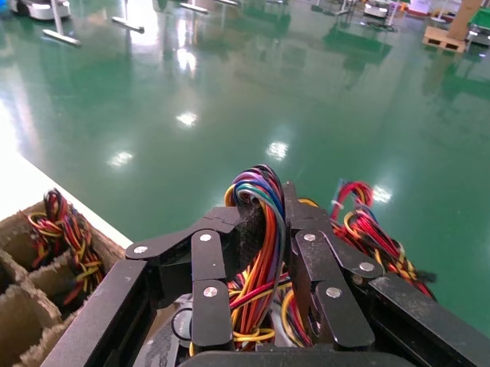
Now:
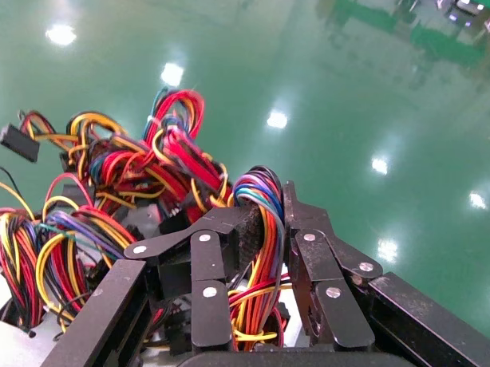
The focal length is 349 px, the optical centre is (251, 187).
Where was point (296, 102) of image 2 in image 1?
[402, 177]
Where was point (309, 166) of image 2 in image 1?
[420, 242]
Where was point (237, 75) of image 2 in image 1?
[343, 151]
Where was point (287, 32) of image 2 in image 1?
[392, 109]
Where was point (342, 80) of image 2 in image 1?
[454, 154]
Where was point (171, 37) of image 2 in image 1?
[283, 119]
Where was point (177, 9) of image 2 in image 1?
[288, 95]
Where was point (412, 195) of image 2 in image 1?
out of view
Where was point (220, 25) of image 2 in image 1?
[327, 106]
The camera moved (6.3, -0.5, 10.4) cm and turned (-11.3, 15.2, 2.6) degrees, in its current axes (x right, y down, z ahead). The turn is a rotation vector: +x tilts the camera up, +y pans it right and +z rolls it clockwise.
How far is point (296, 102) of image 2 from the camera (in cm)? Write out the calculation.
Match in image 1: (402, 177)
Lens distortion: small
Without the rotation = (402, 177) rotated by (11.3, -15.2, -2.6) degrees = (301, 105)
Disparity in x = 301 - 296 = 5 px, too small to triangulate
Depth by eye ≈ 215.0 cm
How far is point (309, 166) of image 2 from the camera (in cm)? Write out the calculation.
Match in image 1: (420, 242)
Lens distortion: small
Without the rotation = (420, 242) rotated by (11.3, -15.2, -2.6) degrees = (316, 166)
Disparity in x = 316 - 309 = 7 px, too small to triangulate
Depth by eye ≈ 180.3 cm
